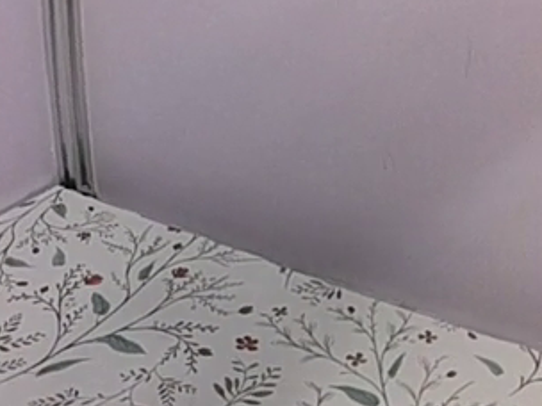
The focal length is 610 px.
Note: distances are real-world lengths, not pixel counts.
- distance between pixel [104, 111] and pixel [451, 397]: 18.3 inches
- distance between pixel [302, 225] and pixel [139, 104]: 8.3 inches
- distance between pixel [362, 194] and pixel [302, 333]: 5.6 inches
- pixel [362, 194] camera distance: 20.5 inches
